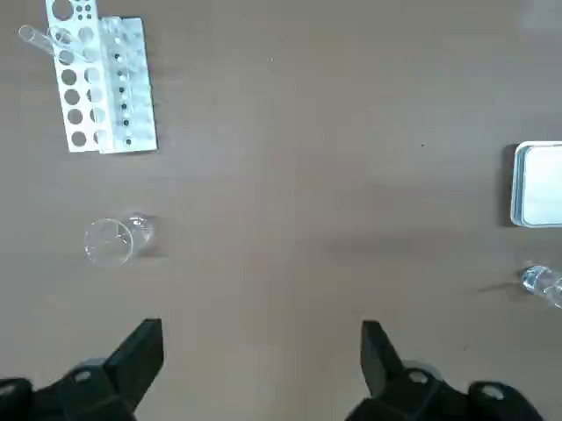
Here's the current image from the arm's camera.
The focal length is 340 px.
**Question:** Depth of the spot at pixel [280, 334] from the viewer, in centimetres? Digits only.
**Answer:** 65

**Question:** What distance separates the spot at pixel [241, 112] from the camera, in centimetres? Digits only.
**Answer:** 59

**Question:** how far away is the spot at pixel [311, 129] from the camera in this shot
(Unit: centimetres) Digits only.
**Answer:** 60

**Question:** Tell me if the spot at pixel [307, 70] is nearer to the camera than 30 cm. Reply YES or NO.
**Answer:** NO

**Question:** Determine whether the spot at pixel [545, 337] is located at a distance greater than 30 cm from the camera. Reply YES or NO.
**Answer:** YES

